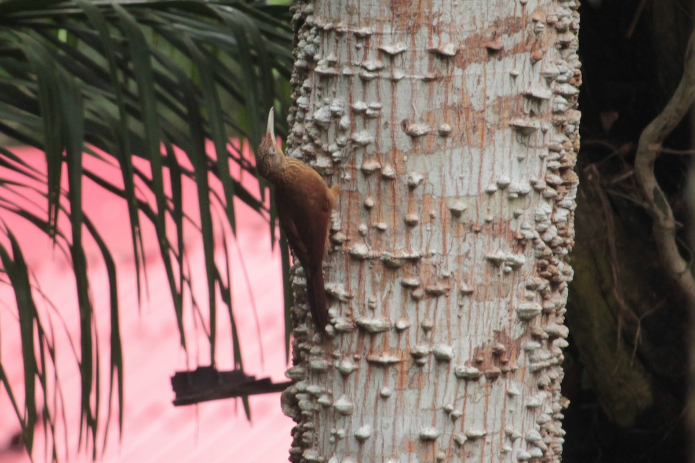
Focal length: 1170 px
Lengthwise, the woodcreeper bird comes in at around 22.5 cm.
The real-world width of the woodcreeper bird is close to 5.6 cm.
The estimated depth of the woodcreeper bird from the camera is 115.2 cm.
